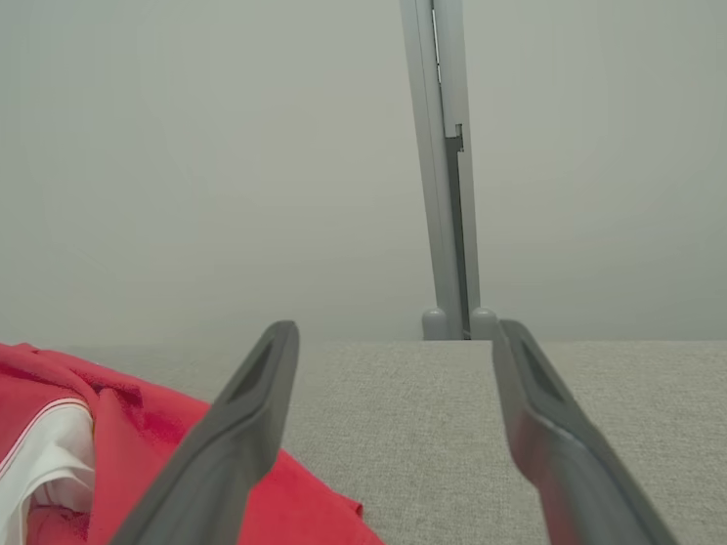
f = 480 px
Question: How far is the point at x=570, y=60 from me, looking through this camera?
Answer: 53.8 cm.

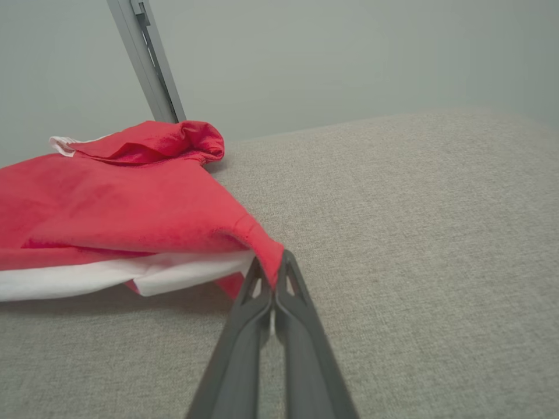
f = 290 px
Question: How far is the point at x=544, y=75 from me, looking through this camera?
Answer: 63.1 cm.

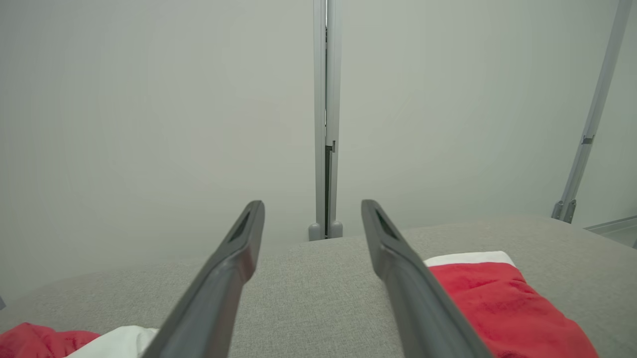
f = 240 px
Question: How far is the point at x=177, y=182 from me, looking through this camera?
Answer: 63.5 cm.

